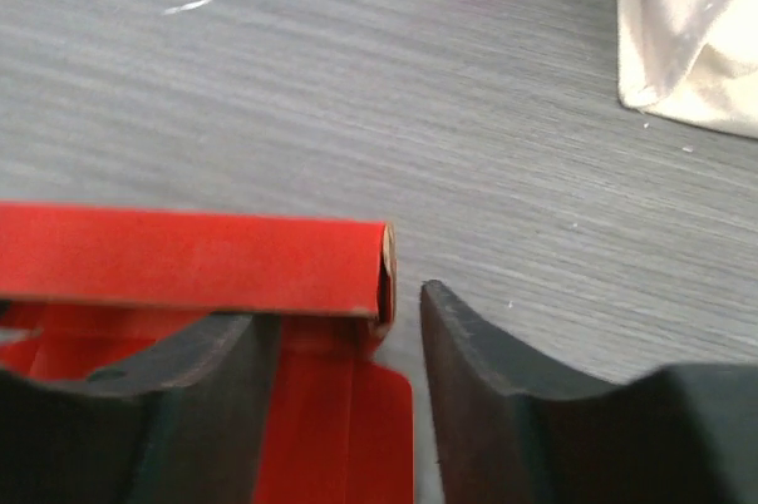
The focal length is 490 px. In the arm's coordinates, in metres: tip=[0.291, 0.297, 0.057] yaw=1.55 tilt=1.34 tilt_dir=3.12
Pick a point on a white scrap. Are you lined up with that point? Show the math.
White scrap: at (203, 1)
Spot straight below the gripper: (349, 289)
Error right in the image ≈ -0.077 m
Error up in the image ≈ 0.165 m
Image right, in the arm's axes = (cos(yaw), sin(yaw)) = (cos(1.55), sin(1.55)) = (0.021, 1.000)
Image up, in the arm's axes = (-sin(yaw), cos(yaw)) = (-1.000, 0.021)
Move = error right * image right + error up * image up = -0.077 * (0.021, 1.000) + 0.165 * (-1.000, 0.021) = (-0.167, -0.074) m
New position = tip + move = (0.291, 0.297) + (-0.167, -0.074) = (0.124, 0.223) m
Length of the move = sqrt((-0.167)^2 + (-0.074)^2) = 0.183 m
Lined up (within 0.02 m)? 0.183 >= 0.02, so no
